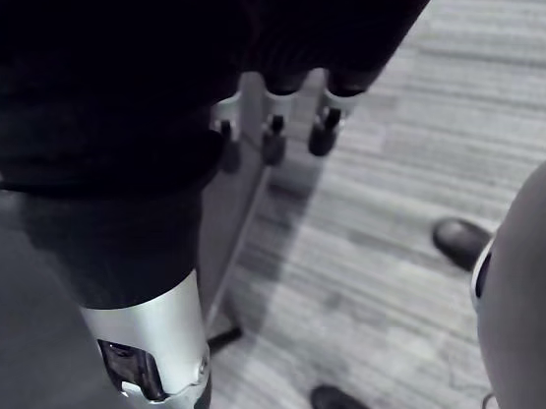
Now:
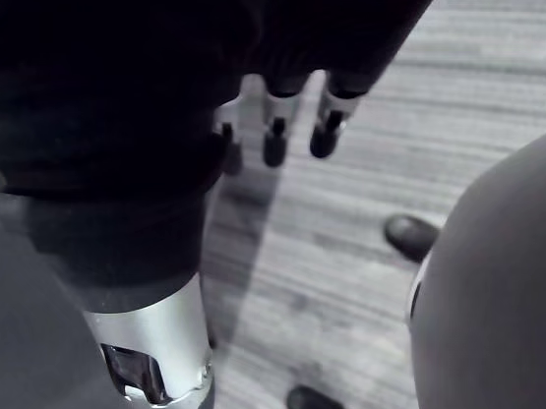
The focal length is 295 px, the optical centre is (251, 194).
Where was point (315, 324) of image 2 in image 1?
[348, 324]
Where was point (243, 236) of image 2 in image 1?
[279, 228]
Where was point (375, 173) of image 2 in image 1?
[427, 172]
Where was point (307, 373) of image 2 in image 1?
[334, 371]
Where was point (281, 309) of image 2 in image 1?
[313, 305]
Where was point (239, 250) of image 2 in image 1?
[274, 242]
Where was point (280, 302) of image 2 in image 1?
[313, 298]
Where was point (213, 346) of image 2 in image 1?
[238, 336]
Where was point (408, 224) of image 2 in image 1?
[461, 229]
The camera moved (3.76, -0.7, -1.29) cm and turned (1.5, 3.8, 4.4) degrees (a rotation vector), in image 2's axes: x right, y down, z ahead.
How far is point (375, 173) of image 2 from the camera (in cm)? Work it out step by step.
Match in image 1: (427, 172)
Lens distortion: small
Without the rotation = (427, 172) rotated by (-1.5, -3.8, -4.4) degrees = (399, 168)
Parallax in x = 399 − 375 = 24 px
Pixels from centre = 399 − 251 = 148 px
Depth = (focal length × move right − pixels from centre × move ahead) ÷ parallax = (295 × 3.76 − 148 × (-1.29)) ÷ 24 = (1109.2 − (-190.92)) ÷ 24 = 1300.12 ÷ 24 = 54.2 cm
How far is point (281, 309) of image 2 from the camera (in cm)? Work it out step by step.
Match in image 1: (313, 305)
Lens distortion: small
Without the rotation = (313, 305) rotated by (-1.5, -3.8, -4.4) degrees = (302, 308)
Parallax in x = 302 − 281 = 21 px
Pixels from centre = 302 − 251 = 51 px
Depth = (focal length × move right − pixels from centre × move ahead) ÷ parallax = (295 × 3.76 − 51 × (-1.29)) ÷ 21 = (1109.2 − (-65.79)) ÷ 21 = 1174.99 ÷ 21 = 56.0 cm
